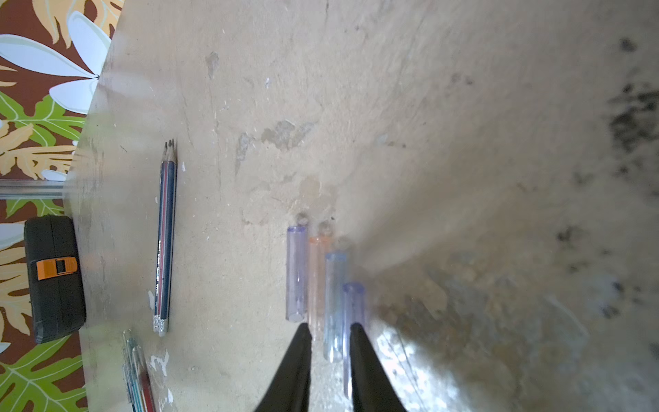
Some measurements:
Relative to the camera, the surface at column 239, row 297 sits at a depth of 6.5 in.
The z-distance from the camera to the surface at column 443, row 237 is 3.4 in.
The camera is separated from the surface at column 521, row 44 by 2.8 in.
